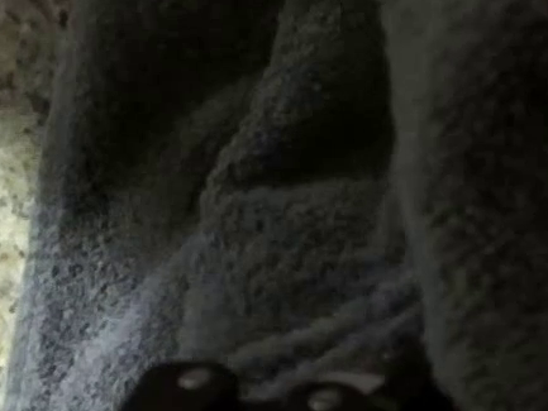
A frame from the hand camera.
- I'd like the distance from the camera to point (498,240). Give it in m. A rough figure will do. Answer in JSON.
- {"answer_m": 0.12}
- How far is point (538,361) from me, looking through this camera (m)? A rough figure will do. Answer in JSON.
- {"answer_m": 0.12}
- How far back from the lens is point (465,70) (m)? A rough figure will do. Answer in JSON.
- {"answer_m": 0.12}
